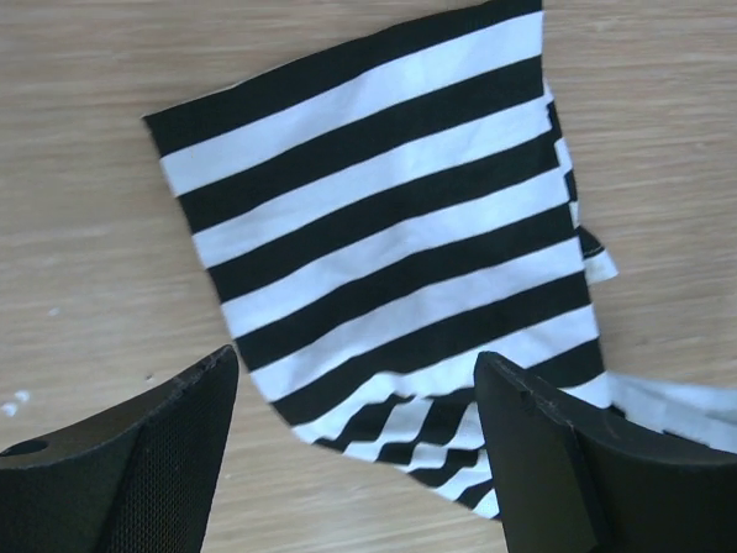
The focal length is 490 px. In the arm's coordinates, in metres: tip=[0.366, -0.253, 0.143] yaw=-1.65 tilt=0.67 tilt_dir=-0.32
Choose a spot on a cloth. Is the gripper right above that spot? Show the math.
Cloth: at (375, 191)
Where the gripper would land: (322, 286)
Offset right in the image ≈ 0.028 m
Offset up in the image ≈ 0.048 m
Image right, in the arm's axes = (cos(yaw), sin(yaw)) = (cos(-1.65), sin(-1.65)) = (-0.079, -0.997)
Image up, in the arm's axes = (-sin(yaw), cos(yaw)) = (0.997, -0.079)
Move = offset right · image right + offset up · image up = 0.028 · (-0.079, -0.997) + 0.048 · (0.997, -0.079) = (0.046, -0.032) m
Goal = tip + move = (0.366, -0.253) + (0.046, -0.032) = (0.412, -0.285) m
Length of the move = √(0.046² + (-0.032)²) = 0.056 m
Lined up (within 0.02 m)? 0.056 ≥ 0.02, so no
